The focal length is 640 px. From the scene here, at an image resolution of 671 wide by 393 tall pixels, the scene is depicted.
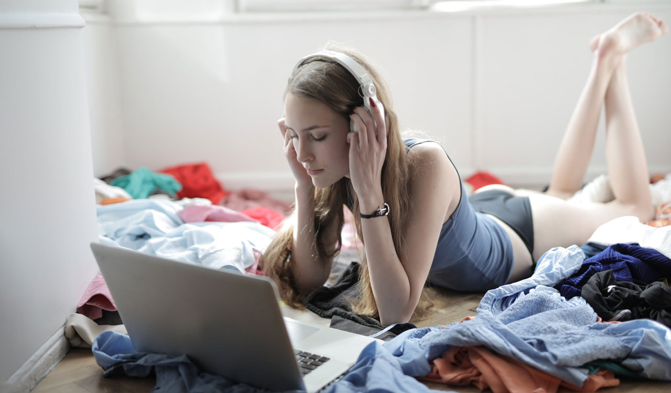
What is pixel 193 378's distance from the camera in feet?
3.86

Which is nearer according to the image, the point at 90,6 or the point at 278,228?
the point at 278,228

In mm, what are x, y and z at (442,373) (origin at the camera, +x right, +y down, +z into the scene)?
(205, 340, 1233)

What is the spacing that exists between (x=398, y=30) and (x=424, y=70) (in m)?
0.24

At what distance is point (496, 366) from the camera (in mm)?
1200

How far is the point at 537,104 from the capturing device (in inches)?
125

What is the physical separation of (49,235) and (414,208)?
2.77 ft

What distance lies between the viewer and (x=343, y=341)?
1.31 meters

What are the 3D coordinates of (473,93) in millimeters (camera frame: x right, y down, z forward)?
(683, -514, 3180)

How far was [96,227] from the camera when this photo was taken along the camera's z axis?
1730 millimetres

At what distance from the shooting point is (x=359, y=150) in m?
1.45

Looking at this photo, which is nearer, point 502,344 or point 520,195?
point 502,344

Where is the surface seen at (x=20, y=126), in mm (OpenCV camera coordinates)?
(-646, -144, 1312)

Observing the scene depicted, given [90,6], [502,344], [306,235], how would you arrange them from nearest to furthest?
[502,344] → [306,235] → [90,6]

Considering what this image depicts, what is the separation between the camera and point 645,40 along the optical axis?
7.72 ft

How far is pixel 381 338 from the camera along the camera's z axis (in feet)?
4.69

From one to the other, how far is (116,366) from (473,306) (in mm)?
981

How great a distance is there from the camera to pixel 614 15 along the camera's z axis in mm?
3072

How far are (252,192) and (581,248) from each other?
1.66m

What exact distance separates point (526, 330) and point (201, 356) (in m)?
0.64

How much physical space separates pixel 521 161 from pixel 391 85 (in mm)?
760

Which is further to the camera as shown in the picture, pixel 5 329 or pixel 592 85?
pixel 592 85

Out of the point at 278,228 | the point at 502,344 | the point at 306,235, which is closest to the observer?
the point at 502,344
